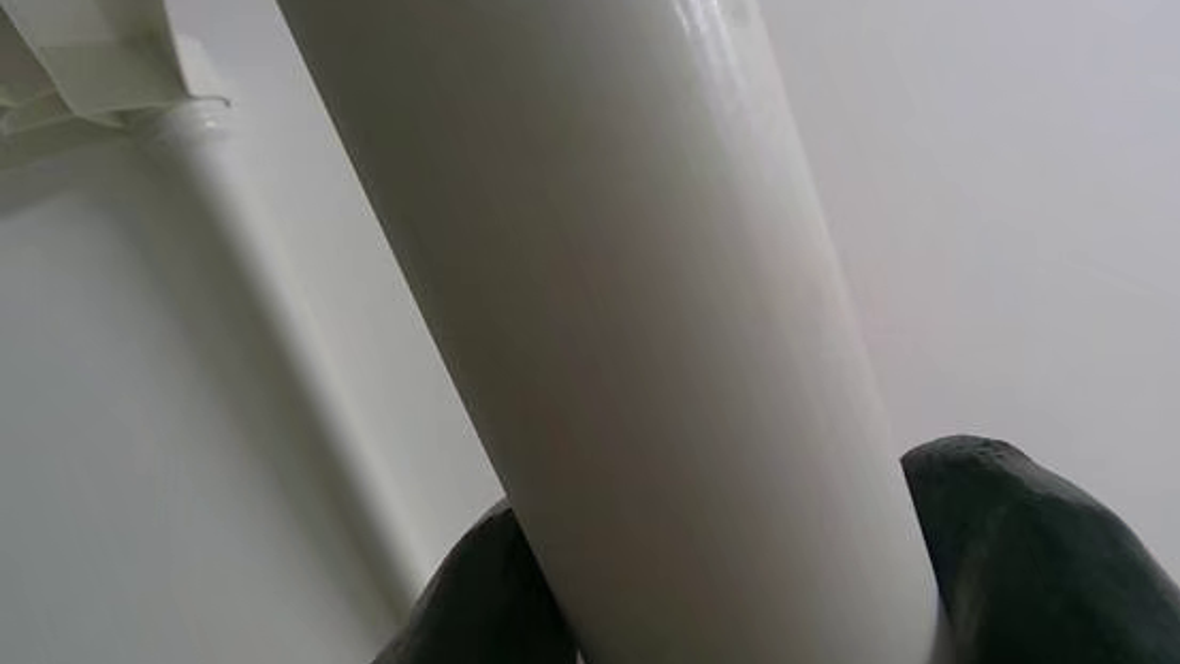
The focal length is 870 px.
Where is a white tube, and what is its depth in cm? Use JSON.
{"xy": [551, 90], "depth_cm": 5.7}
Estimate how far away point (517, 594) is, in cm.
6.8
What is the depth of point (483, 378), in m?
0.06
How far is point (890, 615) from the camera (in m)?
0.07
